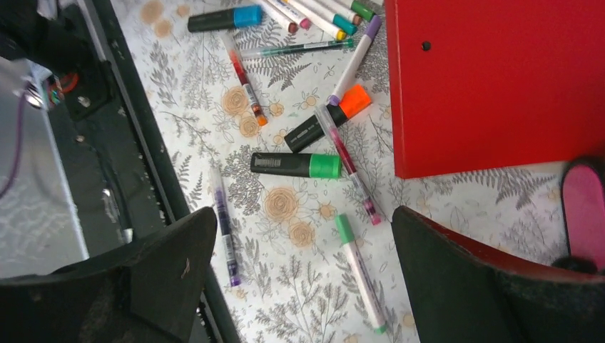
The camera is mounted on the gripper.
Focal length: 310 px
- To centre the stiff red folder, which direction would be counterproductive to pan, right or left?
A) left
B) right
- A) left
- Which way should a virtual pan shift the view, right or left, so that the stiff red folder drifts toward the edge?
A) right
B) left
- B) left
